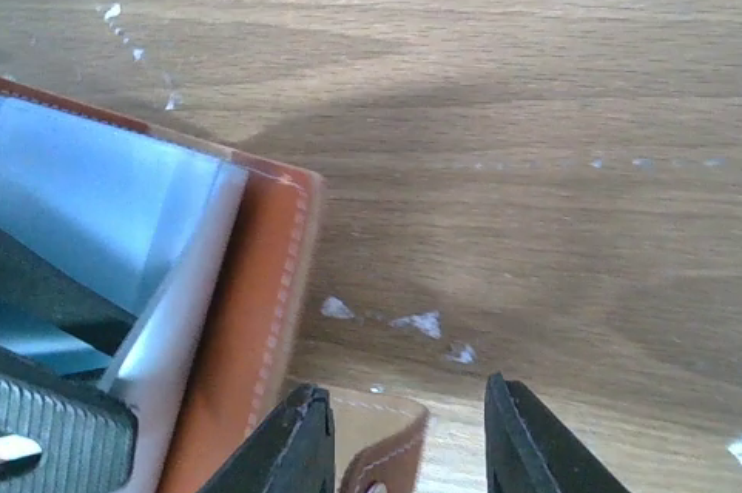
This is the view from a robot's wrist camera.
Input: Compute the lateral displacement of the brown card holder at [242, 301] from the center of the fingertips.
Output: Left by 1.4 in.
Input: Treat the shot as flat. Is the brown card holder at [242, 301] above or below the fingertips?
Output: Above.
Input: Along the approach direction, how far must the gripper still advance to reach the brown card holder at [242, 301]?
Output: 1.5 in.
